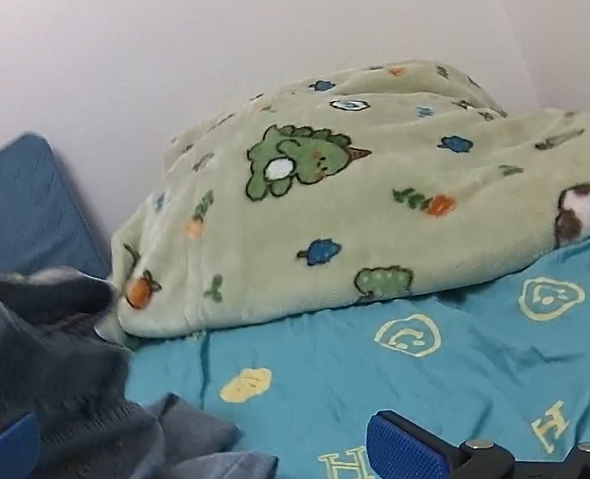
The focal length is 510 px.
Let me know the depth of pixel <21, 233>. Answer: I'd say 1253 millimeters.
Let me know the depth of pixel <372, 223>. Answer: I'd say 656 millimeters.
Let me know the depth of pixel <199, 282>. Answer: I'd say 726 millimeters.
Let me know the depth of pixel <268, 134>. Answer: I'd say 846 millimeters.
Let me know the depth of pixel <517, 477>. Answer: I'd say 82 millimeters.
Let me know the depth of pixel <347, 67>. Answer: I'd say 1218 millimeters.
